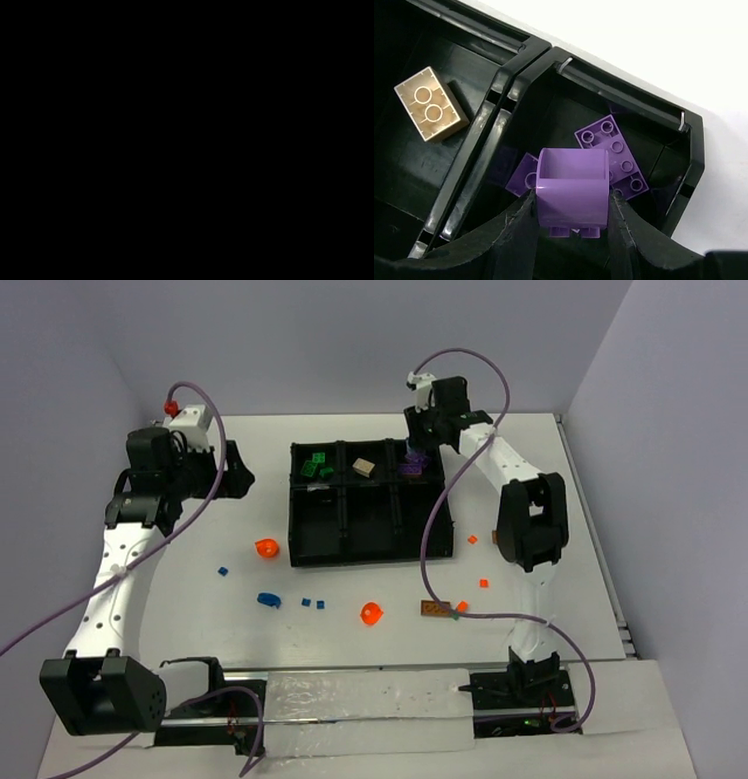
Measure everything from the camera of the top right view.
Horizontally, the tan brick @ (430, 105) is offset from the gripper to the left.
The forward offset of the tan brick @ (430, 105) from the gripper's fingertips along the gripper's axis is 0.09 metres.
